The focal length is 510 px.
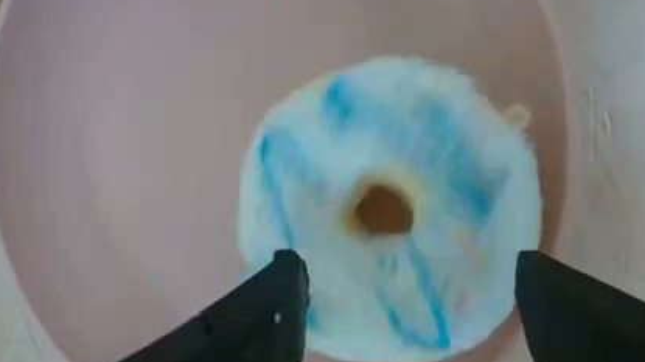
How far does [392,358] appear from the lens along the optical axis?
0.107m

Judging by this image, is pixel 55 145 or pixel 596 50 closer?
pixel 596 50

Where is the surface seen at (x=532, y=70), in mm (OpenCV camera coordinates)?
(53, -28, 124)

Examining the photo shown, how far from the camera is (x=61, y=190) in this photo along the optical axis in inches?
7.04

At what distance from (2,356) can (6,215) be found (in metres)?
0.075

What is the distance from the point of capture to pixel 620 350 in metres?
0.066

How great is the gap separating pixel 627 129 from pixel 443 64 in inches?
2.01

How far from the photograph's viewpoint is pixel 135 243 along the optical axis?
17.8 cm

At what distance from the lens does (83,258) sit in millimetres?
179

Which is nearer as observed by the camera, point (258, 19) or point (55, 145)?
point (258, 19)

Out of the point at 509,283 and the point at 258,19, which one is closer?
the point at 509,283

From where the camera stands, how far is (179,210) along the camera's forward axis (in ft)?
0.568

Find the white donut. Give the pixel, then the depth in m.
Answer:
[393, 213], 0.108 m

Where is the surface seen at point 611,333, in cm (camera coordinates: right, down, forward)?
(4.1, 2.2, 6.9)

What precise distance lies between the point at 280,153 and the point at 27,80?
0.354 feet

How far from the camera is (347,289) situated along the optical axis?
11.0 cm

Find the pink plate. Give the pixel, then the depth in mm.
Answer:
[101,181], 179 mm

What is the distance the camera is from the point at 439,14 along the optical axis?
0.434 feet
